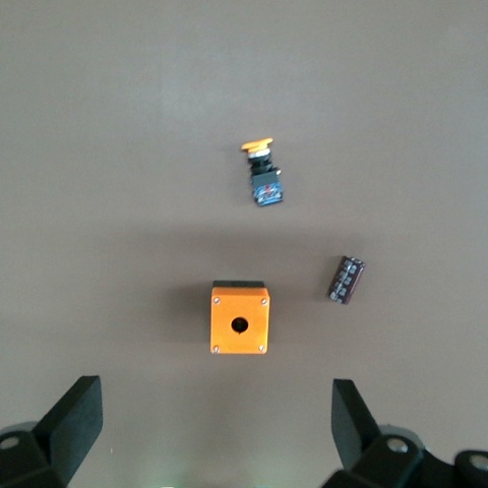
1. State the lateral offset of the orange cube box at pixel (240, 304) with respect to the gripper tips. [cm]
Close to 0.6 cm right.
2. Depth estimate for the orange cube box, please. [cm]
Its depth is about 48.4 cm.
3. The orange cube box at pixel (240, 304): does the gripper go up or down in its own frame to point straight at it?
Move down.
